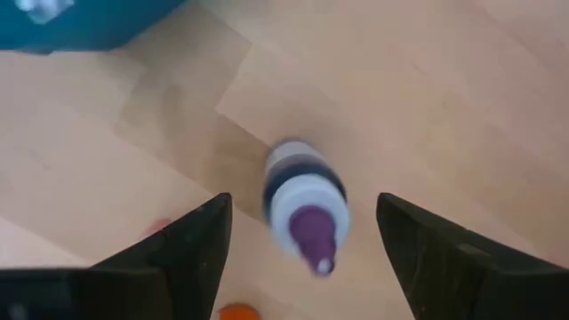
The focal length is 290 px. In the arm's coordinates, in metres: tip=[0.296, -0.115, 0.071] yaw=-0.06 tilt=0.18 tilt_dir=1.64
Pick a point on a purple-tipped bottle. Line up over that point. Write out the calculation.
Purple-tipped bottle: at (307, 212)
Going straight down, the gripper lands at: (312, 208)
Error right in the picture ~ -0.002 m
Error up in the picture ~ 0.003 m
Picture right, in the arm's axes = (cos(yaw), sin(yaw)) = (cos(-0.06), sin(-0.06)) = (0.998, -0.060)
Picture up, in the arm's axes = (-sin(yaw), cos(yaw)) = (0.060, 0.998)
Move = error right * picture right + error up * picture up = -0.002 * (0.998, -0.060) + 0.003 * (0.060, 0.998) = (-0.002, 0.003) m
Target = tip + move = (0.296, -0.115) + (-0.002, 0.003) = (0.294, -0.112) m
Length of the move = sqrt((-0.002)**2 + 0.003**2) = 0.004 m
Lined up before the move (within 0.02 m)? 0.004 < 0.02, so yes
